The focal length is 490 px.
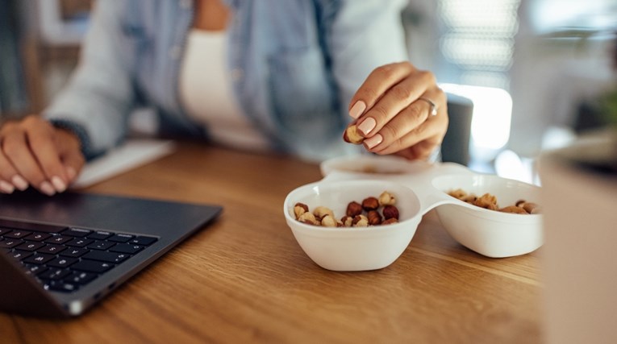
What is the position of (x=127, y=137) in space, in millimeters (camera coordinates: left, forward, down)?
(363, 986, -70)

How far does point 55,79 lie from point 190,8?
178cm

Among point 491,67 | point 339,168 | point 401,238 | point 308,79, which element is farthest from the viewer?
point 491,67

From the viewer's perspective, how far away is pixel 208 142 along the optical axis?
0.93m

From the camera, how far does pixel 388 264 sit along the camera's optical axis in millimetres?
404

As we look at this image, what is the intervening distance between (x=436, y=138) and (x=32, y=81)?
2025 millimetres

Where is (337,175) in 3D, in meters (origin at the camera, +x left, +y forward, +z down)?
(-0.03, 0.51, 0.00)

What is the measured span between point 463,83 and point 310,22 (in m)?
2.00

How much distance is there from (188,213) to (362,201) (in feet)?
0.64

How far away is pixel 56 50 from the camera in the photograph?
7.87ft

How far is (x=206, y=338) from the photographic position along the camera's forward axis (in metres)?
0.32

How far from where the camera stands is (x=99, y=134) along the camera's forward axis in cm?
81

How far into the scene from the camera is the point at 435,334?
1.06 ft

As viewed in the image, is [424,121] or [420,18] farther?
[420,18]

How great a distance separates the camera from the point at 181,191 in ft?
2.12

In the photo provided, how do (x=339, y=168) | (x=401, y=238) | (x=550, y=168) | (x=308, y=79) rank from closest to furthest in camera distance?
1. (x=550, y=168)
2. (x=401, y=238)
3. (x=339, y=168)
4. (x=308, y=79)

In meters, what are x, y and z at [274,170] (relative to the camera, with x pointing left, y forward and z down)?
(0.05, 0.73, 0.00)

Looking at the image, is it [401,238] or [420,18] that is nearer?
[401,238]

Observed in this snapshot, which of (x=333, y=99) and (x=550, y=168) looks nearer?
(x=550, y=168)

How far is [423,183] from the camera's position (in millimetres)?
458

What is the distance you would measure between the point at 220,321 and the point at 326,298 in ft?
0.26

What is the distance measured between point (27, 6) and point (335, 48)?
2.71 metres

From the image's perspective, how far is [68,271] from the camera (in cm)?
38
